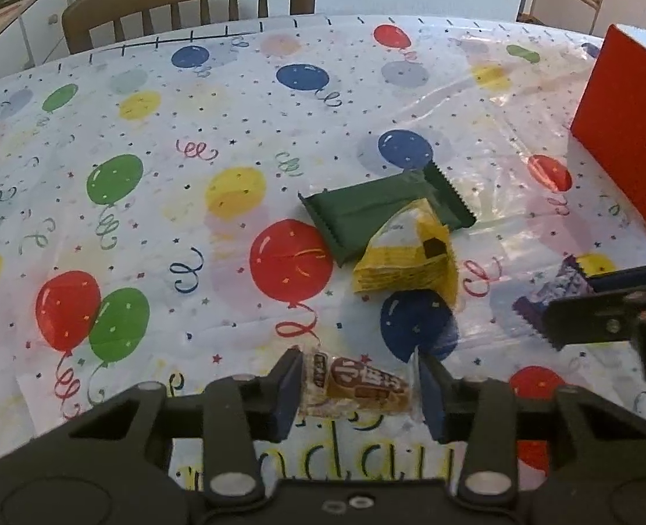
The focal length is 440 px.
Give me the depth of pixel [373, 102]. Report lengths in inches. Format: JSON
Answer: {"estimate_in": 12.6}
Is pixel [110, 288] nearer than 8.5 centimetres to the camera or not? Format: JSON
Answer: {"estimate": false}
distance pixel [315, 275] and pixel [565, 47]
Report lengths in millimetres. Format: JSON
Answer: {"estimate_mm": 466}
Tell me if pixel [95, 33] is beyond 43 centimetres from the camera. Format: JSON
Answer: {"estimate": true}
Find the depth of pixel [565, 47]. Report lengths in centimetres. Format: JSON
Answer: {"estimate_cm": 43.5}
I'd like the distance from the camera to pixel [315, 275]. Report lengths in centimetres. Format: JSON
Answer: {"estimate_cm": 21.7}
